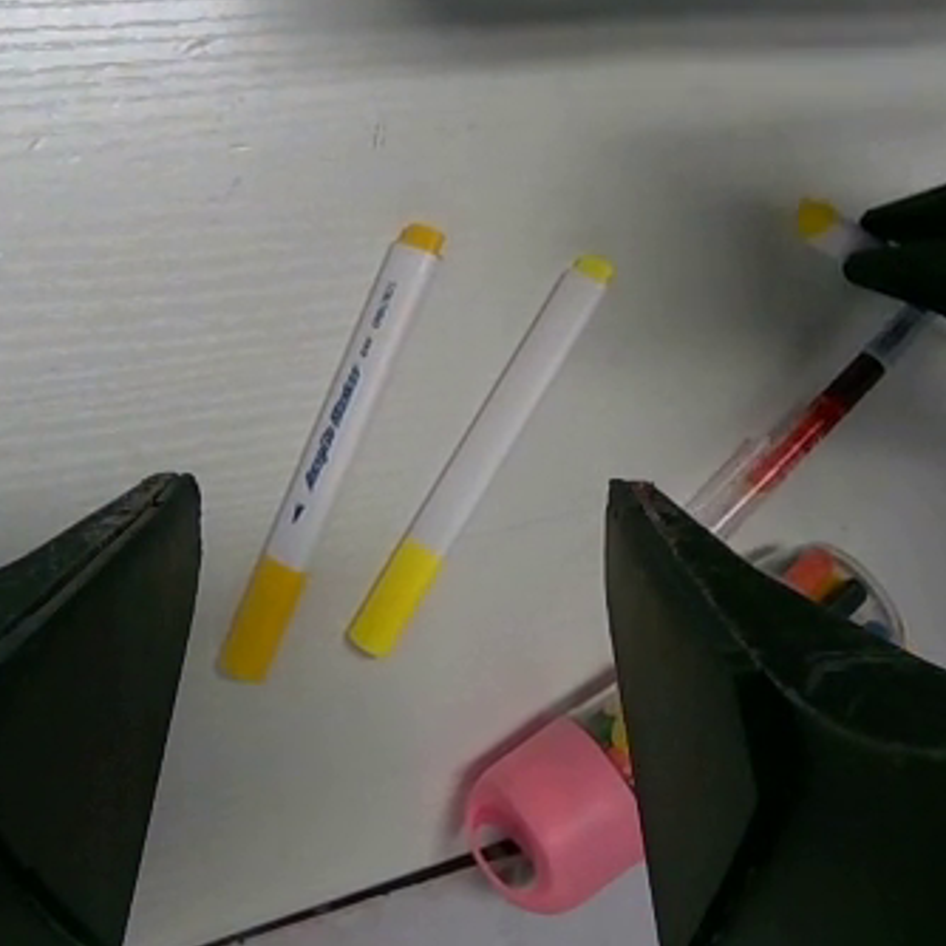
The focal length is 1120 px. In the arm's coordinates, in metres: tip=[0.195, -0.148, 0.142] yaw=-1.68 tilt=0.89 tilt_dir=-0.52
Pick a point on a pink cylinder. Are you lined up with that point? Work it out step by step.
Pink cylinder: at (556, 794)
Spot straight below the gripper: (176, 404)
Offset right in the image ~ 0.089 m
Offset up in the image ~ -0.102 m
Image right, in the arm's axes = (cos(yaw), sin(yaw)) = (cos(-1.68), sin(-1.68)) = (-0.109, -0.994)
Image up, in the arm's axes = (-sin(yaw), cos(yaw)) = (0.994, -0.109)
Move = offset right * image right + offset up * image up = 0.089 * (-0.109, -0.994) + (-0.102) * (0.994, -0.109) = (-0.111, -0.077) m
Goal = tip + move = (0.195, -0.148) + (-0.111, -0.077) = (0.084, -0.225) m
Distance to move = sqrt((-0.111)**2 + (-0.077)**2) = 0.135 m
Lined up (within 0.02 m)? 0.135 >= 0.02, so no
